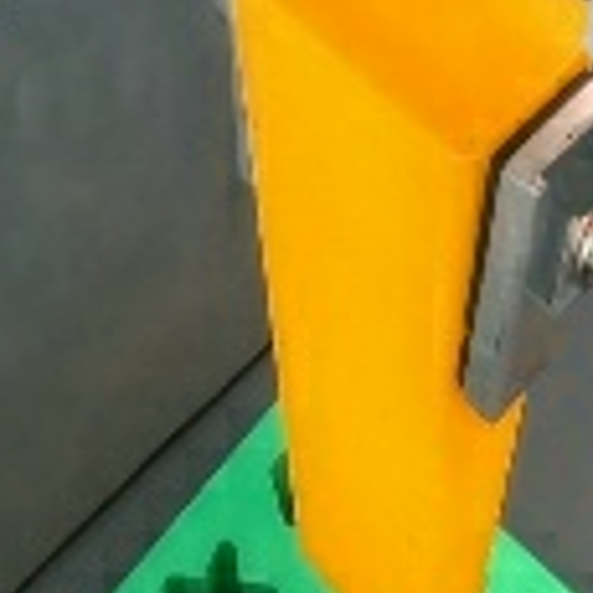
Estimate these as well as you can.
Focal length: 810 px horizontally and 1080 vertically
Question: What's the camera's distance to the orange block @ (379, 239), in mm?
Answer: 137 millimeters or so.

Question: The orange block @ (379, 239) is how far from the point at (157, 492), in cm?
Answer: I get 36.4 centimeters.

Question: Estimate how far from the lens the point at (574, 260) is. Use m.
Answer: The depth is 0.116 meters.

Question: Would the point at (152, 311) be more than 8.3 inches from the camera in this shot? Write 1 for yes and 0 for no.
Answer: 1

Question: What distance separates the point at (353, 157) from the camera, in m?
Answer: Around 0.132 meters.

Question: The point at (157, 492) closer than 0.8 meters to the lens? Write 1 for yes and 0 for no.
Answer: 1

